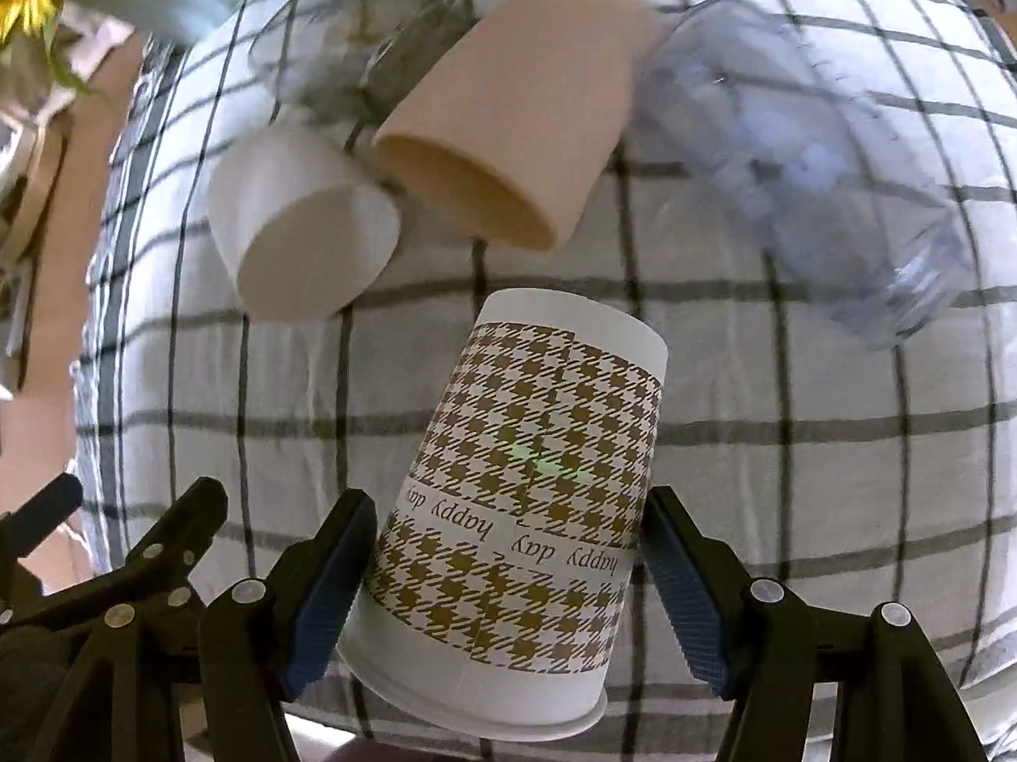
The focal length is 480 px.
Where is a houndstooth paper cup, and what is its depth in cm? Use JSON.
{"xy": [522, 504], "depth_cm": 8.7}
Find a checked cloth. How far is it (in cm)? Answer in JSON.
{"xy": [811, 458], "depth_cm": 15.1}
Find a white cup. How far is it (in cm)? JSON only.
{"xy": [300, 224], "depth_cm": 14.7}
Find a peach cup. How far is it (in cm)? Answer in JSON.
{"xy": [515, 117], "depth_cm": 12.2}
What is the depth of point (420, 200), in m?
0.180
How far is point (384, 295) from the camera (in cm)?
19.5
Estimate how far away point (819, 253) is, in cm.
12.1
